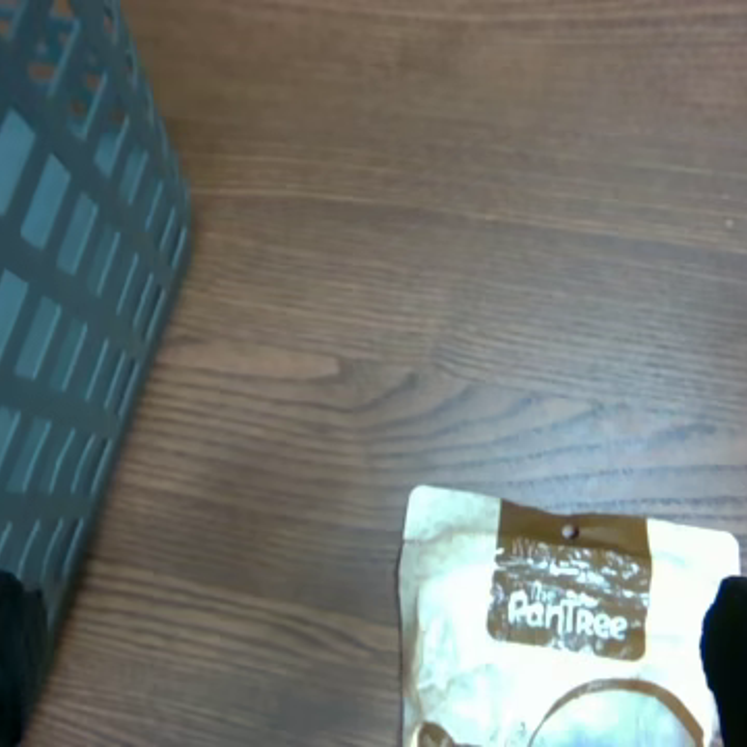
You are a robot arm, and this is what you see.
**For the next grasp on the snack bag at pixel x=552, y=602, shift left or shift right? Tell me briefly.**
Confirmed: right.

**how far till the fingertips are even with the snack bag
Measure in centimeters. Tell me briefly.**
16.6 centimeters.

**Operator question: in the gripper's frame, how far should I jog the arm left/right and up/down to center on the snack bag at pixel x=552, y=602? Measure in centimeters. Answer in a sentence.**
The gripper should go 9.4 centimeters right and 16.3 centimeters down.

